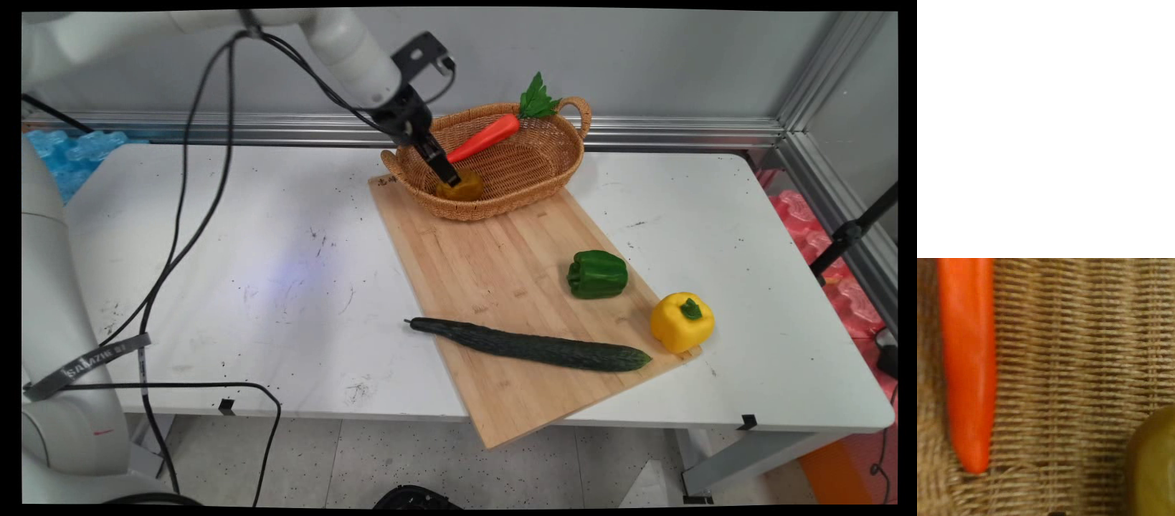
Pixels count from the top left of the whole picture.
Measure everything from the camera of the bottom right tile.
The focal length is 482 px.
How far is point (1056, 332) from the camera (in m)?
0.273
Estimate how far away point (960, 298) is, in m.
0.241
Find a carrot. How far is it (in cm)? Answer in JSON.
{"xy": [970, 351], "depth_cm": 24.3}
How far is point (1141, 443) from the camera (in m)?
0.239
